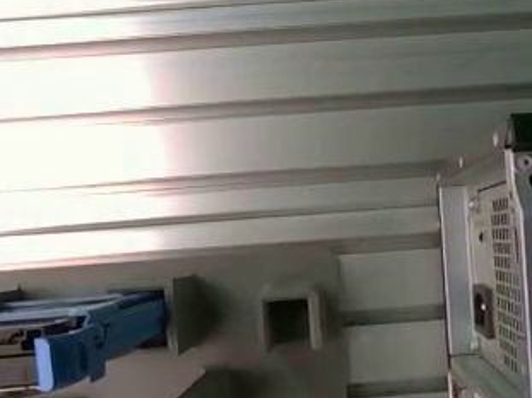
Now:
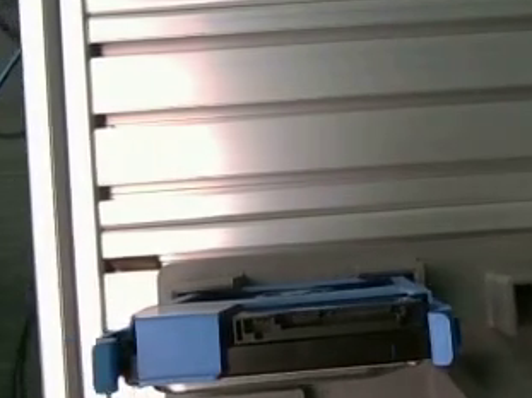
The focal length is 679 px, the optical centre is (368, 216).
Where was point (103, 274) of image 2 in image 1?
out of view
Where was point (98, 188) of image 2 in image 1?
out of view
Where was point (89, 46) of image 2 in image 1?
out of view
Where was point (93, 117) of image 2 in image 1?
out of view
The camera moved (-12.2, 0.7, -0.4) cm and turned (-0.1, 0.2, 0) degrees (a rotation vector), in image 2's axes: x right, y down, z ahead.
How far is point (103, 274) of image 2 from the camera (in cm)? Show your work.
Same point in image 1: out of view, so can't triangulate
Depth: about 37.0 cm
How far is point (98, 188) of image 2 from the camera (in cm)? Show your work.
Same point in image 1: out of view, so can't triangulate
Depth: about 37.2 cm
